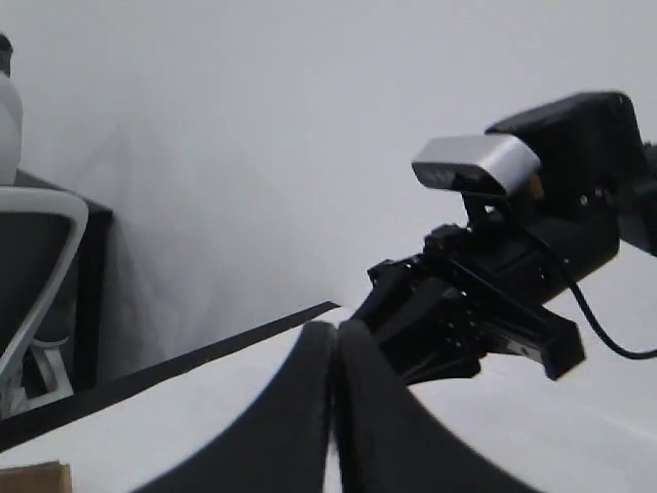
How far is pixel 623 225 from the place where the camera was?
0.291m

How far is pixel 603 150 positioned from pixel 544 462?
0.457 metres

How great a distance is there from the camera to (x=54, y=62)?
1.113 m

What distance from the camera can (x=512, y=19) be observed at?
65.4 centimetres

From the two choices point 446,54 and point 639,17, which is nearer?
point 639,17

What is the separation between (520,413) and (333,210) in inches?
15.89

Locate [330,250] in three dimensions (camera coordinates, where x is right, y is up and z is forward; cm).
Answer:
(0.1, -4.3, 85.5)

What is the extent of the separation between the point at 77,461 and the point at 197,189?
56.8cm

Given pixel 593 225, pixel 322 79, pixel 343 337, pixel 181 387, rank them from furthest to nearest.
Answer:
pixel 322 79, pixel 181 387, pixel 593 225, pixel 343 337

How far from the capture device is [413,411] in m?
0.080

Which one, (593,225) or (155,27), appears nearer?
(593,225)

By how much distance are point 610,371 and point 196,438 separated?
21.64 inches

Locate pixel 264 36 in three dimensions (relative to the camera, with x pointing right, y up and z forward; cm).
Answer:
(-10.8, 31.4, 85.0)

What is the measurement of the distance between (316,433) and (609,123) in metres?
0.263

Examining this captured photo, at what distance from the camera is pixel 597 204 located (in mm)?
279

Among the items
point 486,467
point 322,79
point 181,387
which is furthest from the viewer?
point 322,79

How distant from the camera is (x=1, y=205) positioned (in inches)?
21.63

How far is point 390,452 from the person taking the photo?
68mm

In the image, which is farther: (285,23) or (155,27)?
(155,27)

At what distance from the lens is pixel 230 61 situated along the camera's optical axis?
89.4 centimetres

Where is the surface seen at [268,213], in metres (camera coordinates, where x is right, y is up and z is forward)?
(-0.109, 0.020, 0.905)

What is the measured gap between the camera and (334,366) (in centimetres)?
10.4

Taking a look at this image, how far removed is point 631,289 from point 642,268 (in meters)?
0.030
